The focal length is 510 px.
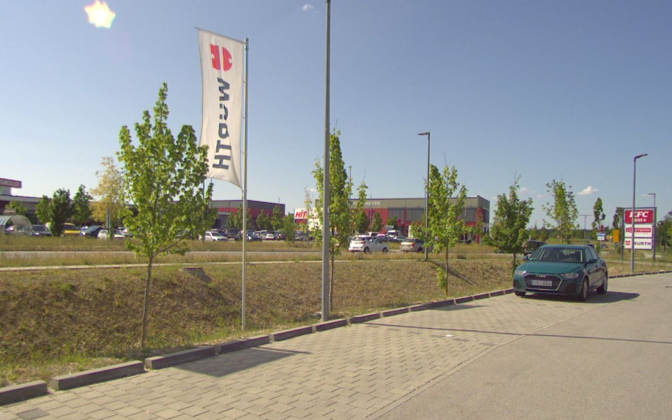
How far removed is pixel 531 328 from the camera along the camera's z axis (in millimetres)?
9062

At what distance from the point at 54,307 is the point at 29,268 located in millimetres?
3704

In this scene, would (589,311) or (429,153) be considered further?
(429,153)

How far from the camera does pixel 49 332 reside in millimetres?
10377

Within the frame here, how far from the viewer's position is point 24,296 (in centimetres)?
1078

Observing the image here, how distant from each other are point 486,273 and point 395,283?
31.3 feet

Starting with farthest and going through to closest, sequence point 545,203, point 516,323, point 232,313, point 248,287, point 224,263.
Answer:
point 545,203 > point 224,263 > point 248,287 > point 232,313 > point 516,323

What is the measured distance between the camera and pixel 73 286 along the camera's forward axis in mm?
11937

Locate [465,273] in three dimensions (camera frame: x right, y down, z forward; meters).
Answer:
(7.14, 3.44, 29.36)

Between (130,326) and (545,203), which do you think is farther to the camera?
(545,203)

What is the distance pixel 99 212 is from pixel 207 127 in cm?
3009

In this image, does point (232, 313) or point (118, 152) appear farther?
point (232, 313)

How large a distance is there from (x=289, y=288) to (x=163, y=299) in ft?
17.8

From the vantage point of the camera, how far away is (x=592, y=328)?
9.10m

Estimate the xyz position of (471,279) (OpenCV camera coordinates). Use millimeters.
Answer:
(7512, 3779, 29571)

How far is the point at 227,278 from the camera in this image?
1614 cm

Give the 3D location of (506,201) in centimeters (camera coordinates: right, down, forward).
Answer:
(858, -37, 2718)

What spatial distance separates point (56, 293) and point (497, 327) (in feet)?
32.0

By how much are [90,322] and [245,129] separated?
20.8ft

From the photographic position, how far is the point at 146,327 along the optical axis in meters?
12.1

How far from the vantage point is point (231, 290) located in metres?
15.5

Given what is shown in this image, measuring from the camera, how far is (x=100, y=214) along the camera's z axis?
1520 inches

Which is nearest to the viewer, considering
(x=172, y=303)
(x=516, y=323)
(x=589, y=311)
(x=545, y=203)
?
(x=516, y=323)
